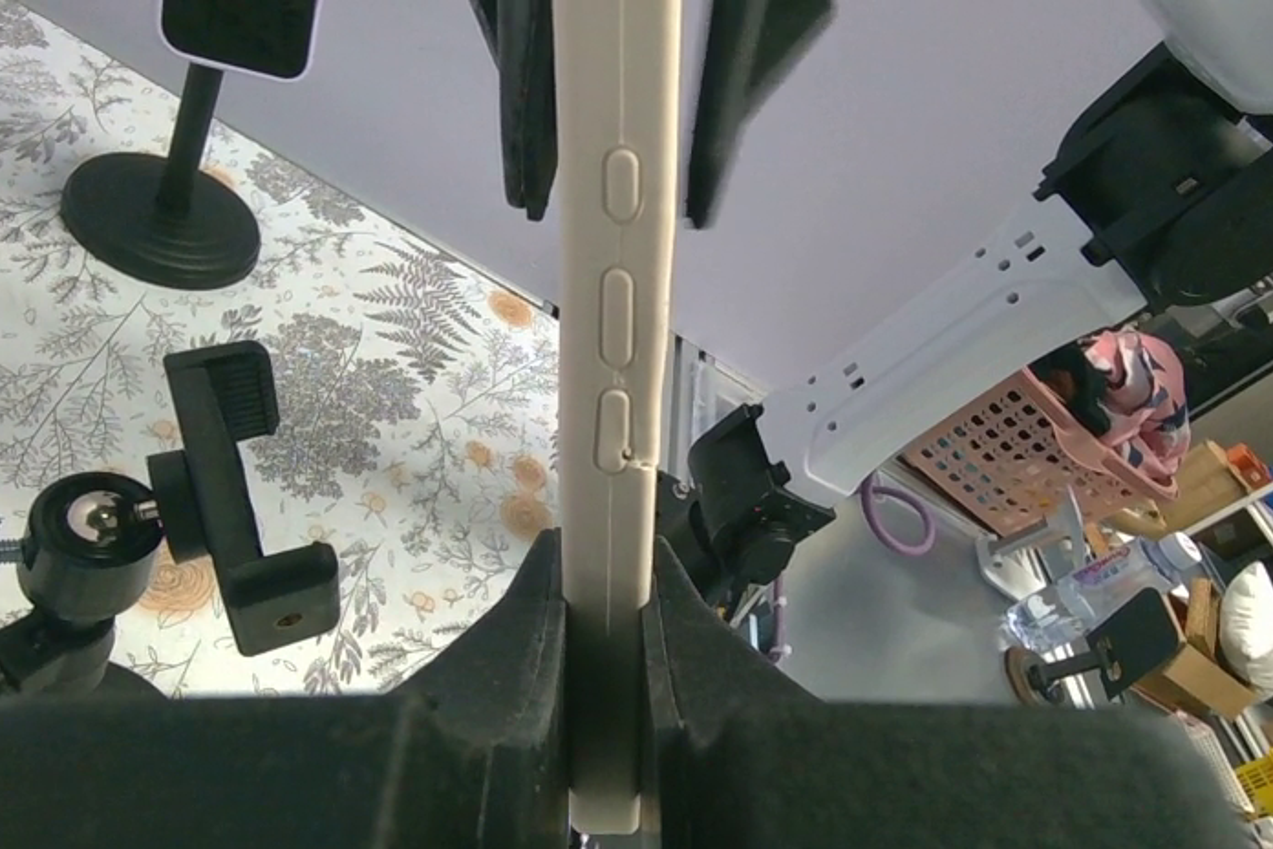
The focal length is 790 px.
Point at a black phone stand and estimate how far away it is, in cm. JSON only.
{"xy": [152, 214], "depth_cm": 49.0}
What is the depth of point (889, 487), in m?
0.86
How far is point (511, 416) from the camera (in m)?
0.59
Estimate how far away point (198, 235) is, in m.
0.50
